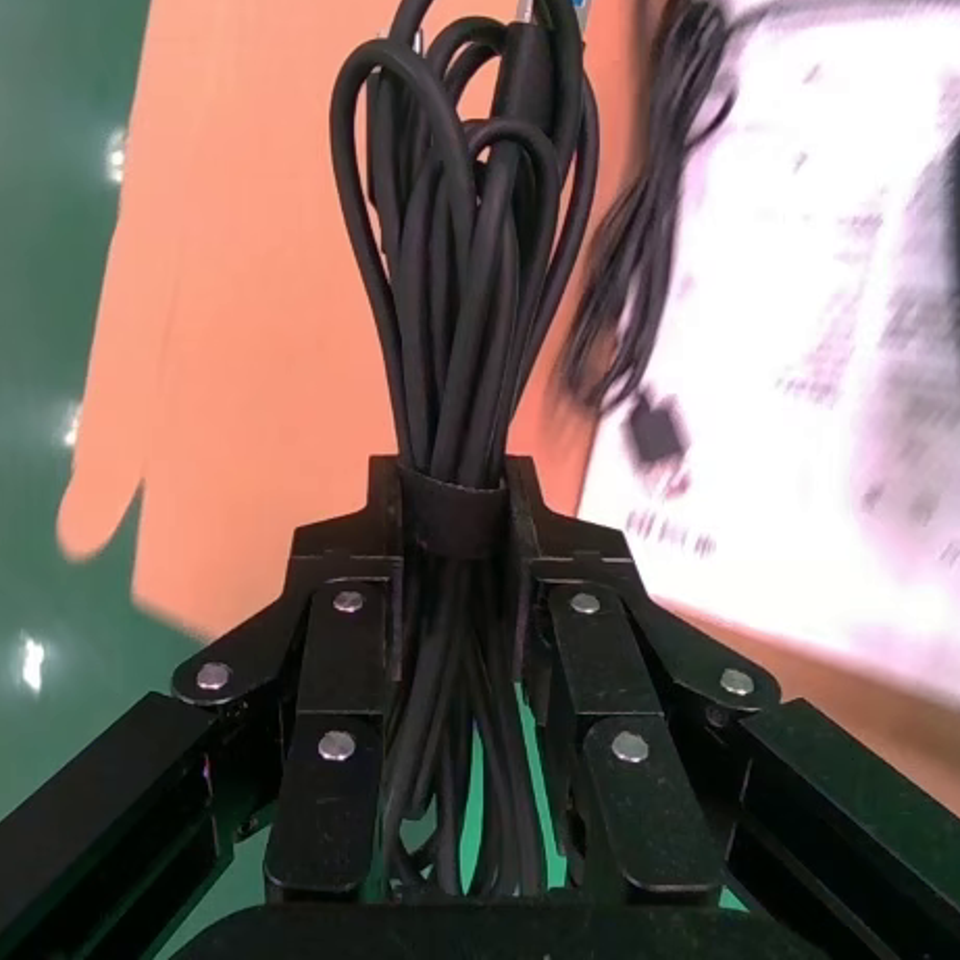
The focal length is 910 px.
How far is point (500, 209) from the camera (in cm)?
13.7
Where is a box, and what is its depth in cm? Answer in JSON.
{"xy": [236, 419], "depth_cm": 39.3}
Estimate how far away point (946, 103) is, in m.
0.231
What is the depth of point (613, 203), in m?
0.295
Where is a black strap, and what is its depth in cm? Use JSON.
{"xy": [457, 517], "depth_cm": 15.0}
